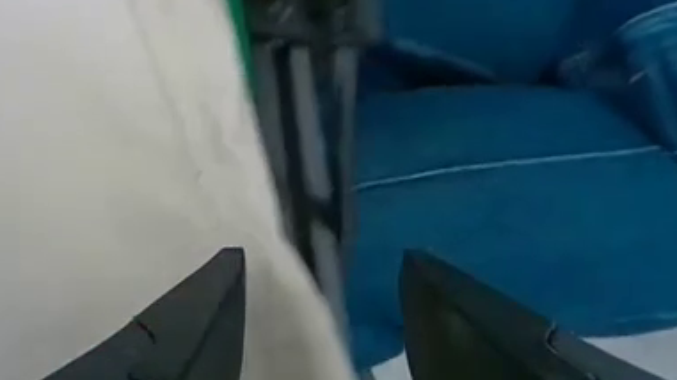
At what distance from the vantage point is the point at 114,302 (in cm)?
12.8

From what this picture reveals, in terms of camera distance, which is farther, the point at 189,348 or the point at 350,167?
the point at 350,167

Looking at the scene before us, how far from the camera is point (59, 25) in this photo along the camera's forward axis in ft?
0.459

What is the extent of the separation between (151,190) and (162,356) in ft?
0.272

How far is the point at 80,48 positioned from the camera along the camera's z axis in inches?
5.54

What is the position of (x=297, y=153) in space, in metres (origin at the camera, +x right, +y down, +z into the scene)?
(-0.012, -0.010, 0.161)

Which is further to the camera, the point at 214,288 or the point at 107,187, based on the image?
the point at 107,187

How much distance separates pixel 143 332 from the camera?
0.067 metres

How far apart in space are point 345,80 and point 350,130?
0.013 m

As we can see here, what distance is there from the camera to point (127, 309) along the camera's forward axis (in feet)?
0.423

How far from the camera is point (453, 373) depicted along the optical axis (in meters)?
0.079

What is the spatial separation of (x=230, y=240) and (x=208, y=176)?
1.7 centimetres

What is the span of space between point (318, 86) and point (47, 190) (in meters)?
0.077

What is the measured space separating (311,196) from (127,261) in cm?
5.3

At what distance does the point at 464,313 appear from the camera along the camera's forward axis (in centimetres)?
7.8

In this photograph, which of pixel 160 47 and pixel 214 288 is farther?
pixel 160 47

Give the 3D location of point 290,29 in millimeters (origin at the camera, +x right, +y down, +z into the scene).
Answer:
(-14, -47, 167)

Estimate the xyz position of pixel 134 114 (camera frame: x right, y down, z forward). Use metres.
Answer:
(-0.053, -0.019, 0.142)

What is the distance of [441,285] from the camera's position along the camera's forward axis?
3.42 inches

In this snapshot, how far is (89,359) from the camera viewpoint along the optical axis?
6.1 cm

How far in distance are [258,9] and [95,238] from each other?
8.2 centimetres
